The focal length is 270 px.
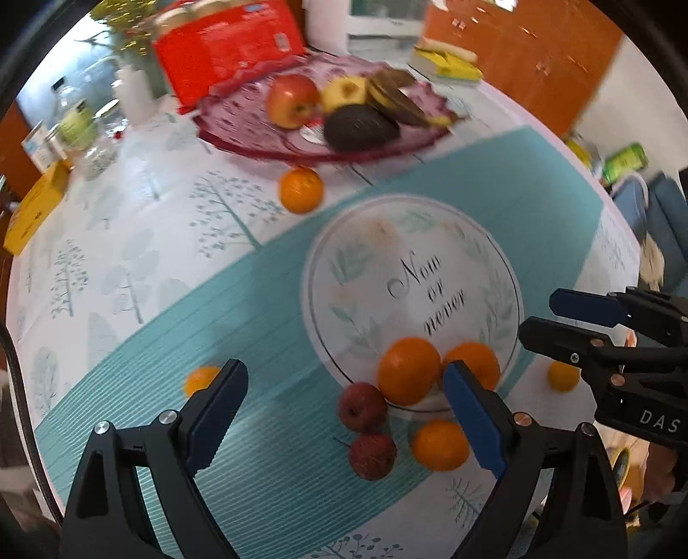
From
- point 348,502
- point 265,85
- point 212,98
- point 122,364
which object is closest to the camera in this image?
point 348,502

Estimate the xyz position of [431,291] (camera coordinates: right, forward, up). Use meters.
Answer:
(0.074, 0.211, 0.000)

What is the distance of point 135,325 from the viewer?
0.181m

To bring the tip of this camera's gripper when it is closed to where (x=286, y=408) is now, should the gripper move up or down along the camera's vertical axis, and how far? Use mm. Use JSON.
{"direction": "down", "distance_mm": 47}

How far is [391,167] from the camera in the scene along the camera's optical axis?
265 mm

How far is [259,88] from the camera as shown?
26.0 cm

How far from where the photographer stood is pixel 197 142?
10.72 inches

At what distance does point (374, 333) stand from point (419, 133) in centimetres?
19.6

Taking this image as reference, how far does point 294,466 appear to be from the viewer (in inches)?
6.07

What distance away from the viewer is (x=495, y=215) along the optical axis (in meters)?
0.252

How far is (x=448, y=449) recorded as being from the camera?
0.133 metres

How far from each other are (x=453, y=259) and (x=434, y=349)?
10.1 centimetres

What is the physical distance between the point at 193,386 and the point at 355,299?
13.5 cm

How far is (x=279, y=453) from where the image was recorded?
0.157 meters

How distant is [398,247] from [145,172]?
1.095 feet

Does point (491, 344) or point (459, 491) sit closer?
point (459, 491)

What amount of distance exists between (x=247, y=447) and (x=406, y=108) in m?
0.300

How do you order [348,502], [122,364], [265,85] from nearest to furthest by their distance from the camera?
[348,502] → [122,364] → [265,85]

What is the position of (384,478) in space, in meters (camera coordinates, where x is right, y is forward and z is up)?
(0.030, 0.154, -0.135)

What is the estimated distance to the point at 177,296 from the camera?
195 millimetres

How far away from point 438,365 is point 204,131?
0.261 metres

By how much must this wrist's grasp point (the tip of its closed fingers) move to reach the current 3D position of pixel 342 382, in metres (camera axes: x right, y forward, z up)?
(0.000, 0.050, -0.030)

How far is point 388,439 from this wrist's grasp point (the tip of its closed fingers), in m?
0.067

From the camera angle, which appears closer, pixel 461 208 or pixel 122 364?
pixel 122 364

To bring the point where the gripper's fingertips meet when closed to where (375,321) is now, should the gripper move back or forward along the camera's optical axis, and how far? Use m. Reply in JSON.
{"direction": "forward", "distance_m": 0.068}

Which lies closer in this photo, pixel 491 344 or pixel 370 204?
pixel 491 344

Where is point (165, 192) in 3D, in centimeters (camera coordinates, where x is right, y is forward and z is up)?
(-20.2, 23.8, 11.4)
